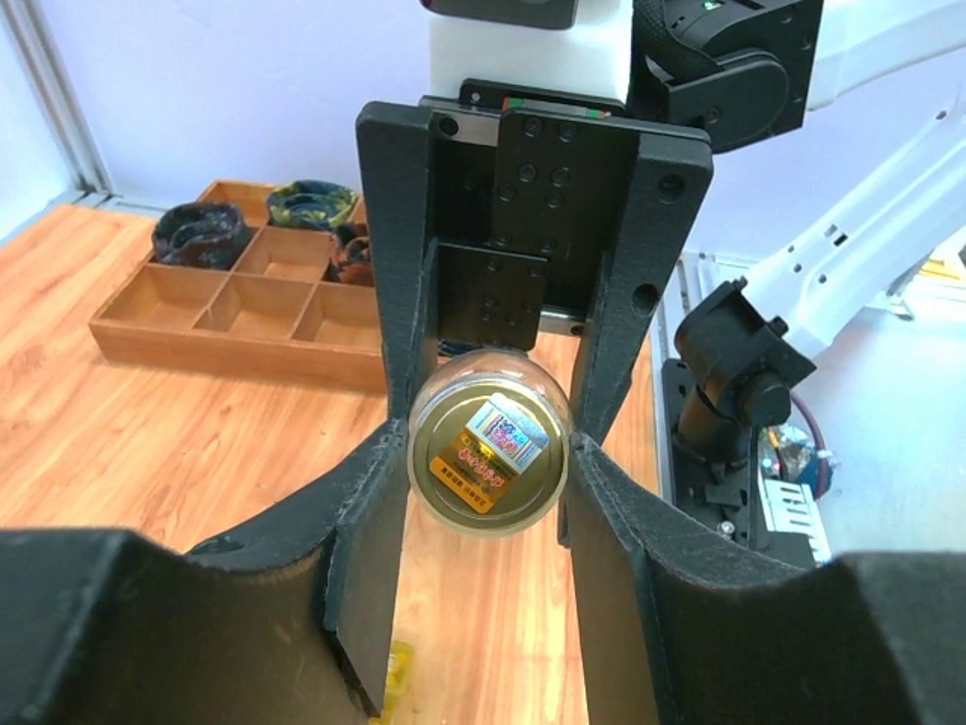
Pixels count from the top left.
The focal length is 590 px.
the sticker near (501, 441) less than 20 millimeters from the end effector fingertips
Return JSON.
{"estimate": true}
